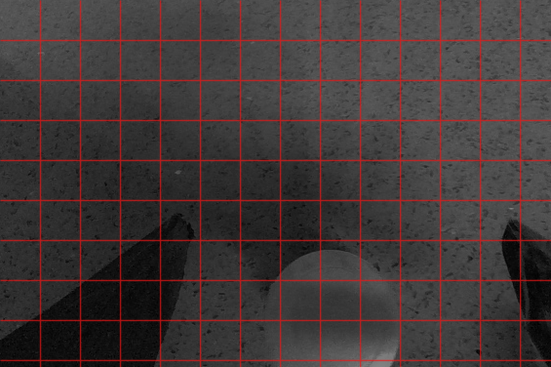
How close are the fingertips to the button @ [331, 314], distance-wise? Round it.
1 in

